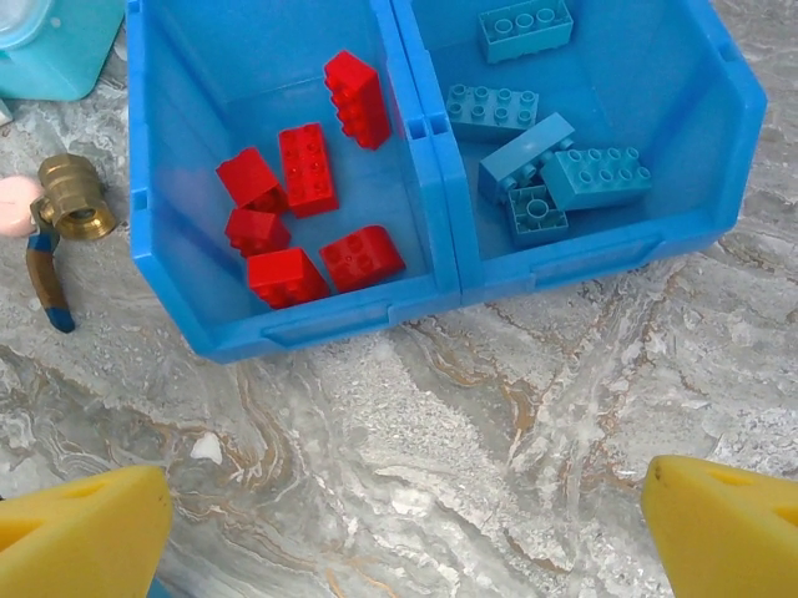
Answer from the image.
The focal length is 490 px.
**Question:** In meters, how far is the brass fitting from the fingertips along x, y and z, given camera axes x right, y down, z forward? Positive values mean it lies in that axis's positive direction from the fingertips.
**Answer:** [-0.242, -0.101, 0.265]

